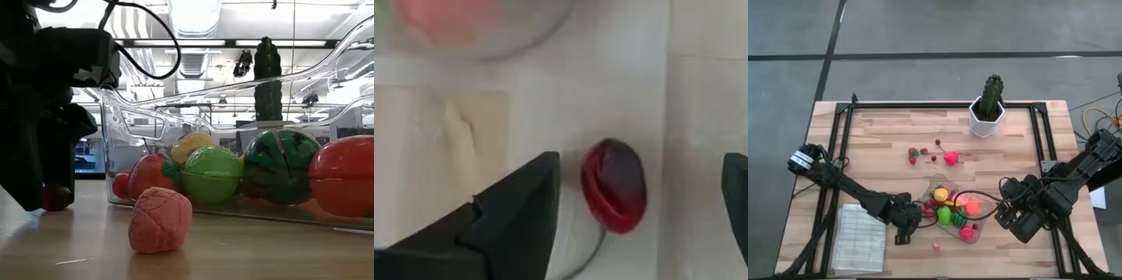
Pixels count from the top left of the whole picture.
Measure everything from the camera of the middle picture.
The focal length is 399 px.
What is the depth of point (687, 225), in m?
0.115
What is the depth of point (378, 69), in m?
0.109
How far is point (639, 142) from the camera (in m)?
0.114
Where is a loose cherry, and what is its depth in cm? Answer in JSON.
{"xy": [614, 186], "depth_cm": 9.8}
